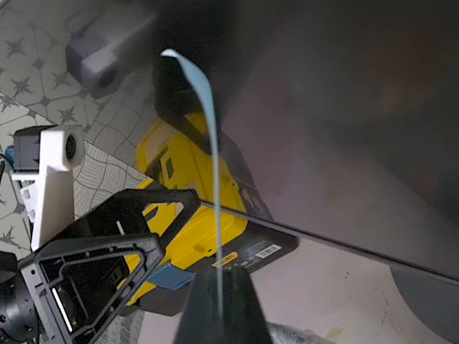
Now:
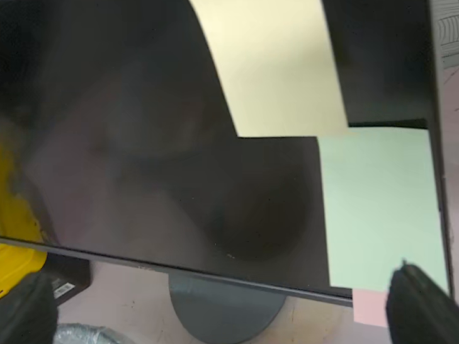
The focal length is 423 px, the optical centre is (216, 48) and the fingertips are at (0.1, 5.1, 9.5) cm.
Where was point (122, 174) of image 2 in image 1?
[315, 135]
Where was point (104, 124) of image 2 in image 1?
[288, 80]
